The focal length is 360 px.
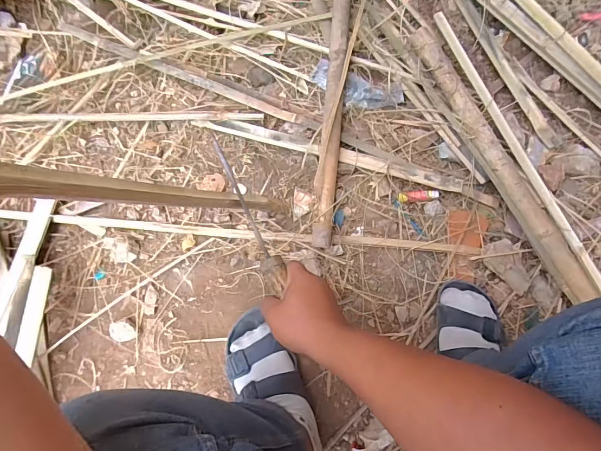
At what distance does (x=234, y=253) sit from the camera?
673mm

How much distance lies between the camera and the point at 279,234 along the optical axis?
2.212 feet

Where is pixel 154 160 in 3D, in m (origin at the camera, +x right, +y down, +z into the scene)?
(-0.276, -0.125, 0.721)

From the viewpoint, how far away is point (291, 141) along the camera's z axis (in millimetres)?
695

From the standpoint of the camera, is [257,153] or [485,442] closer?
[485,442]

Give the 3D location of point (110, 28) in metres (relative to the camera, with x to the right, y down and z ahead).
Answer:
(-0.373, -0.390, 0.753)

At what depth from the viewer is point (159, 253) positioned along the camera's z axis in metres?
0.690

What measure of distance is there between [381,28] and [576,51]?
0.380 metres

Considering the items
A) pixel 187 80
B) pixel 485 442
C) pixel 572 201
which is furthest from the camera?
pixel 187 80

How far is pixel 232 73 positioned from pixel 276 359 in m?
0.542

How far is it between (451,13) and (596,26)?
0.296 meters

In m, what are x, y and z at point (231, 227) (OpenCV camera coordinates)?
(-0.127, 0.005, 0.691)

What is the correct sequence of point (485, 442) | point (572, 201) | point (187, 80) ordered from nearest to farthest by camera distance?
point (485, 442) → point (572, 201) → point (187, 80)

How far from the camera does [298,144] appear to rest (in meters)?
0.688

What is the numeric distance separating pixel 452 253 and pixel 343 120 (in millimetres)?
320

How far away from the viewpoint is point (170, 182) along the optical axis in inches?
28.10

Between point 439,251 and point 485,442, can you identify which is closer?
point 485,442

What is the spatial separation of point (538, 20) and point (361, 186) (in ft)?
1.585

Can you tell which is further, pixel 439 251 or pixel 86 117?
pixel 86 117

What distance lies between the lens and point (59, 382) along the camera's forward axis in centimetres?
65.7

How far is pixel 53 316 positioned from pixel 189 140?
0.399 meters

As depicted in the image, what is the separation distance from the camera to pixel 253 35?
737 millimetres

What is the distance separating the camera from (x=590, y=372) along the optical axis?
244 mm
